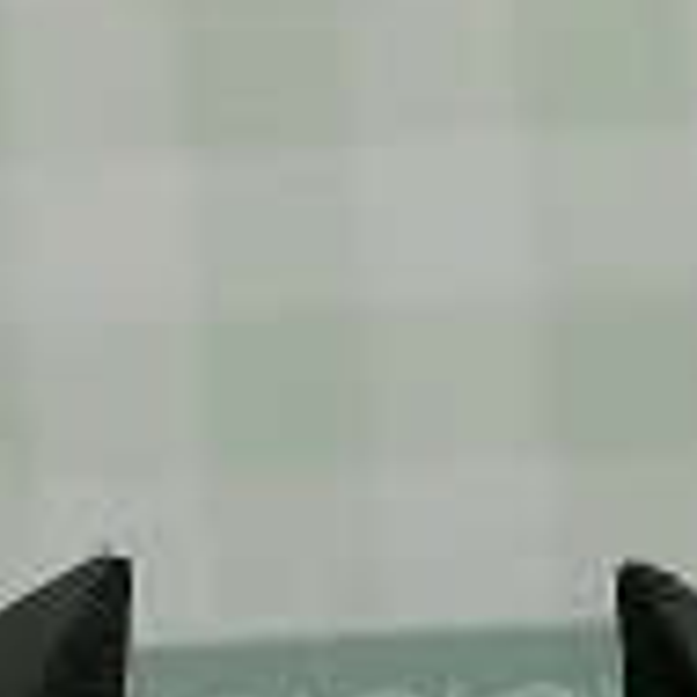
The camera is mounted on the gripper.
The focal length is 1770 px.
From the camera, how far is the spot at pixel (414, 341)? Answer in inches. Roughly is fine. ~16 inches
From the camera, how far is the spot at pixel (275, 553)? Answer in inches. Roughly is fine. ~16 inches
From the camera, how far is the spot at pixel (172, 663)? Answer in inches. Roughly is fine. ~16 inches
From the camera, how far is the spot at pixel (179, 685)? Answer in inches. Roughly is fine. ~16 inches
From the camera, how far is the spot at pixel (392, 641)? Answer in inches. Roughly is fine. ~16 inches
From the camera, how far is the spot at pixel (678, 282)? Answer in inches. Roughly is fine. ~16 inches
